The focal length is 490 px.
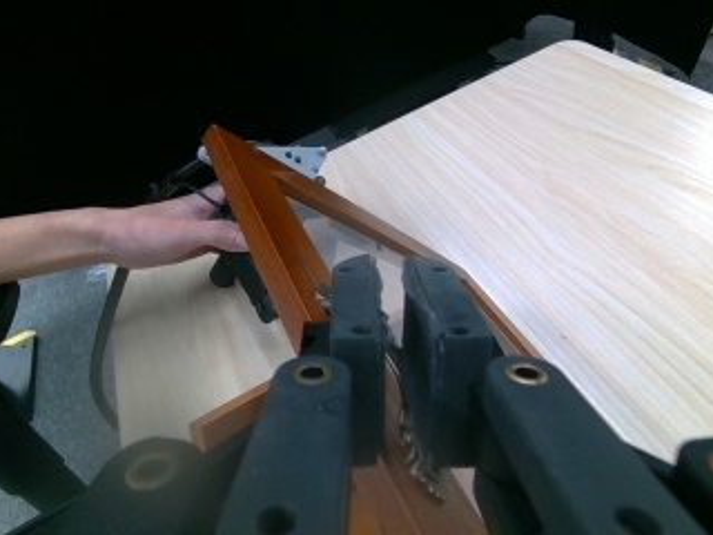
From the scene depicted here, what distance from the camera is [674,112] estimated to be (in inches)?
17.88

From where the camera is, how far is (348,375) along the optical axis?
0.072 meters

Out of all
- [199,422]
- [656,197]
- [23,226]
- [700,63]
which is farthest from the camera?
[700,63]

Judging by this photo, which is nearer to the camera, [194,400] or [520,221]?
[194,400]

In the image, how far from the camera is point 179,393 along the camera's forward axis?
385mm

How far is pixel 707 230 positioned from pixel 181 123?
32.37 inches

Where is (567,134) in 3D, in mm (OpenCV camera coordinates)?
(204, -129, 472)

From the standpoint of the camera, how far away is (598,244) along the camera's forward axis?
1.247ft

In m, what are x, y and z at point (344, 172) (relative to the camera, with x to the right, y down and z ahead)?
(-0.013, -0.102, 0.520)

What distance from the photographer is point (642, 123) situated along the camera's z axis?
45.6 centimetres

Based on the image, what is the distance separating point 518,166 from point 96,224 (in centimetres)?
36.8

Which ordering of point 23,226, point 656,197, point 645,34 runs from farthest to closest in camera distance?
point 645,34 → point 656,197 → point 23,226

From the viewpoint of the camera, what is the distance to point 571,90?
20.26 inches

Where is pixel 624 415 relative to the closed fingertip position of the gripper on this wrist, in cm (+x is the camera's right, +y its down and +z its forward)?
(15.6, 8.3, 18.2)

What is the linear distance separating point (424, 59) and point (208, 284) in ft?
2.743

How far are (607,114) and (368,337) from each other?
49.2 cm

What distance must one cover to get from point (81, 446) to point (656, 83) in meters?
1.369

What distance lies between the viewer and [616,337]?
1.076ft

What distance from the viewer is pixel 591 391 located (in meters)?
0.308

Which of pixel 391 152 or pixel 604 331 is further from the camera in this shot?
pixel 391 152

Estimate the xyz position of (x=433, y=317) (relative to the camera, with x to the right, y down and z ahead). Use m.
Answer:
(0.013, 0.009, 0.084)

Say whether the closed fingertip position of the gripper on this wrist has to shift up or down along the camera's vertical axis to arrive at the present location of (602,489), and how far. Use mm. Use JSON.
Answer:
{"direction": "down", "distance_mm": 17}

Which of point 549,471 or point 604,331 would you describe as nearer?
point 549,471

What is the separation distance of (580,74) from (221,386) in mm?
488

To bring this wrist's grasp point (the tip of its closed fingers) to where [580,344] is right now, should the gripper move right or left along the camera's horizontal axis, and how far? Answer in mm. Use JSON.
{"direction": "right", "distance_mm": 145}

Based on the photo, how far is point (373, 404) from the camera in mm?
82

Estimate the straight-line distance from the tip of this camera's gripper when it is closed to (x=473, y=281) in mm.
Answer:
282
